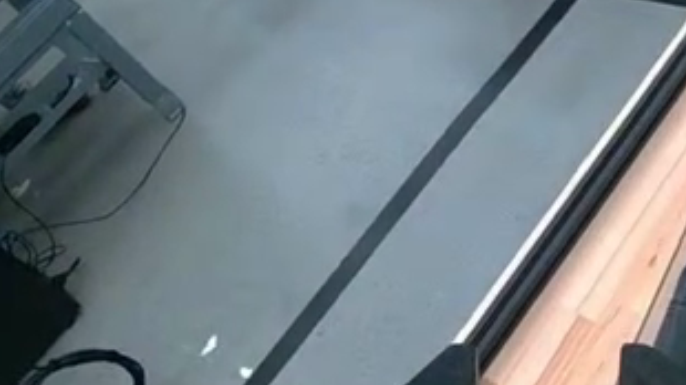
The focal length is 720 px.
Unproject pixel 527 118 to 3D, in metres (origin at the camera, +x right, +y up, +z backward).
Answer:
(0.507, 0.204, -1.929)

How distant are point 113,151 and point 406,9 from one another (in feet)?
3.975

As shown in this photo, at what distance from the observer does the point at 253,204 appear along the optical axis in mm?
2279

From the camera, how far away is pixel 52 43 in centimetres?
279.3

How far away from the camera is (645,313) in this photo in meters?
0.487

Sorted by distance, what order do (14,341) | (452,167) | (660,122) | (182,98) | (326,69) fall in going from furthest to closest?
(182,98), (326,69), (14,341), (452,167), (660,122)

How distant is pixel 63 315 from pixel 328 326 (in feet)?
3.133

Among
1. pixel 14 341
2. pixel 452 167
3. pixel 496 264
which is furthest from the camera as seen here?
pixel 14 341

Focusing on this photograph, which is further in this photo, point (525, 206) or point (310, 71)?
point (310, 71)

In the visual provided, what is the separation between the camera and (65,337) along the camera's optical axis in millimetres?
2344

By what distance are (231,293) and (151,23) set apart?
5.928 feet

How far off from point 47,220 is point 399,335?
64.54 inches

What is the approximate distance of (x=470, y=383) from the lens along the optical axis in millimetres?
88

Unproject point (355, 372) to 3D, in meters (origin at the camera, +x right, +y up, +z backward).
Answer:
(0.032, -0.423, -1.679)

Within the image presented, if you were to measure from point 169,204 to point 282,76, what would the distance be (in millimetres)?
599

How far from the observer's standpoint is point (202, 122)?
8.940 ft

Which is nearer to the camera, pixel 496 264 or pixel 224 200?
pixel 496 264

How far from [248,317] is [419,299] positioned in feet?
1.667

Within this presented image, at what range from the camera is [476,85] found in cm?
212.7

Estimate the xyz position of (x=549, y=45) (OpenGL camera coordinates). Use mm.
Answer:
(610, 435, -2076)

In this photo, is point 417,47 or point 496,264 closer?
point 496,264

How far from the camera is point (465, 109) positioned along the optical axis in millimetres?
2074

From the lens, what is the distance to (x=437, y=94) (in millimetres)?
2192
